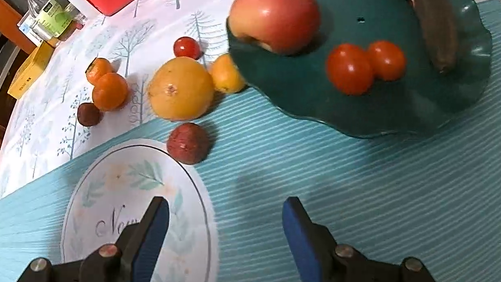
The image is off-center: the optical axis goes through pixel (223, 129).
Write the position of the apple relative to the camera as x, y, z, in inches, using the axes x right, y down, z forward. [1.3, -3.1, 5.8]
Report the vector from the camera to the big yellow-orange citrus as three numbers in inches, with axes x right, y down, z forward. [-1.3, -1.4, 7.1]
